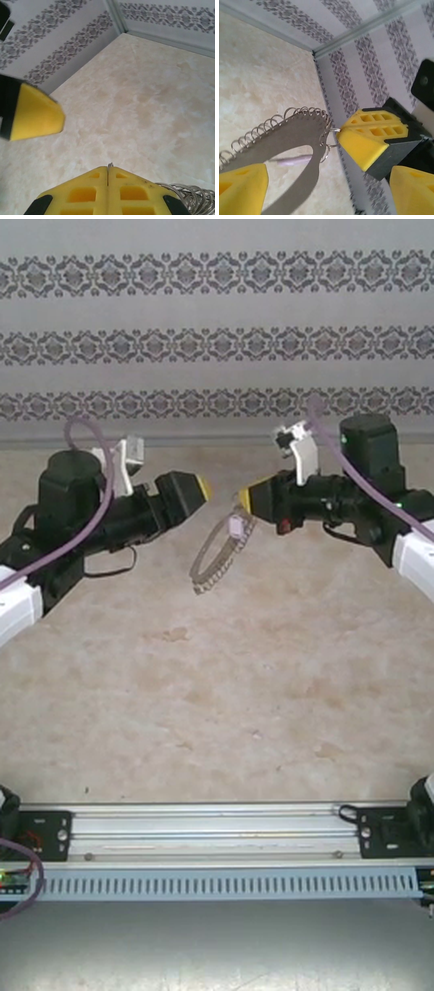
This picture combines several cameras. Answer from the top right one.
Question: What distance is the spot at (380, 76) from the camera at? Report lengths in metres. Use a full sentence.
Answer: The spot at (380, 76) sits 0.713 m from the camera.

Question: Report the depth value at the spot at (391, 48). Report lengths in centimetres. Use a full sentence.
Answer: The z-distance from the camera to the spot at (391, 48) is 69.2 cm.

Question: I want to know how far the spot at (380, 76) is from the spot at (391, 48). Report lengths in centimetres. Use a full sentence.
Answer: The spot at (380, 76) and the spot at (391, 48) sit about 11.6 cm from each other.

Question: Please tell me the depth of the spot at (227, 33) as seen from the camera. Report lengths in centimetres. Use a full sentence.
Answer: The distance from the camera to the spot at (227, 33) is 42.3 cm.

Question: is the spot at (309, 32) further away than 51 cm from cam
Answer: yep

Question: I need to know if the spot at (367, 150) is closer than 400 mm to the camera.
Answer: yep

